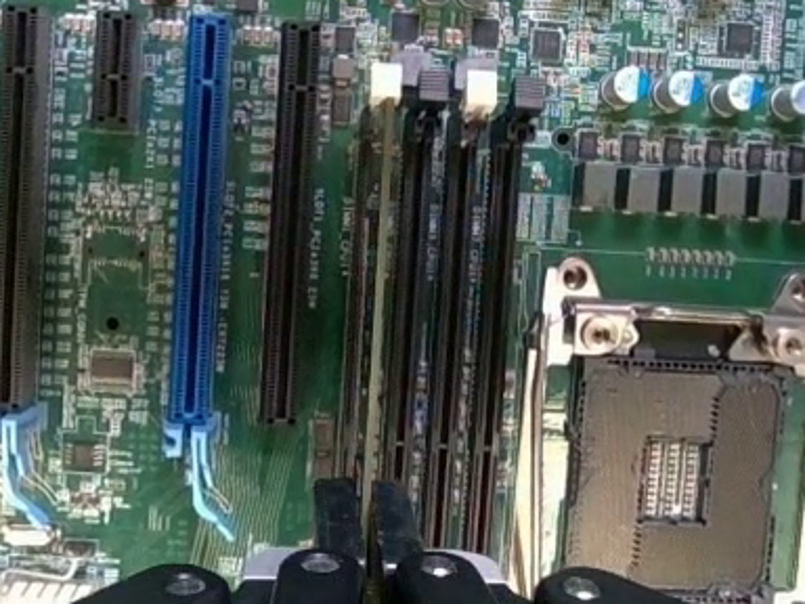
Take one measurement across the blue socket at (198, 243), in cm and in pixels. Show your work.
True size ≈ 9.3 cm
Endpoints: (188, 435), (212, 14)
Size in pixels = √((212 − 188)² + (435 − 14)²) = 422 px
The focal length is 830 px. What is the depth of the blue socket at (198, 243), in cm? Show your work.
Distance from the camera = focal length × true size / size in pixels = 830 × 9.3 / 422 = 18.3 cm
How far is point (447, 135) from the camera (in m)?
0.189
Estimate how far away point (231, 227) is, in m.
0.191
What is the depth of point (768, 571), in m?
0.198
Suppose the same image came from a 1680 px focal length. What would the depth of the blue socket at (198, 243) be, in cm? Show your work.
Distance from the camera = focal length × true size / size in pixels = 1680 × 9.3 / 422 = 37.0 cm
